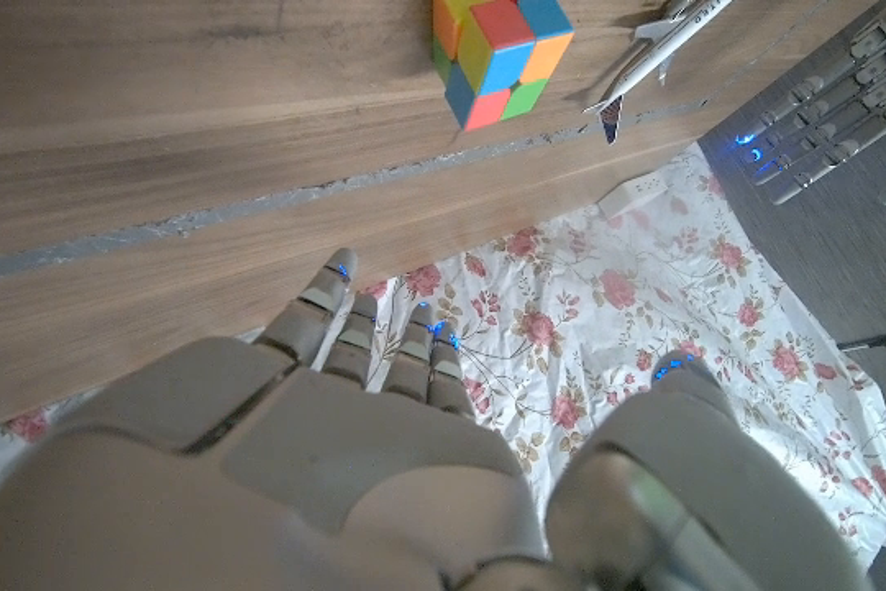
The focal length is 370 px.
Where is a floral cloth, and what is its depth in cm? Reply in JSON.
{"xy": [593, 293], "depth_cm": 66.5}
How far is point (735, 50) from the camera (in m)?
0.43
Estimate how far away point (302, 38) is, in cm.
17.0
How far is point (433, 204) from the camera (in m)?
0.40
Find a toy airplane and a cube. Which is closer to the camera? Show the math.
Toy airplane: pixel (663, 33), depth: about 29.3 cm
Cube: pixel (476, 109), depth: about 19.5 cm
Compare the depths: 19.5 < 29.3
Answer: cube
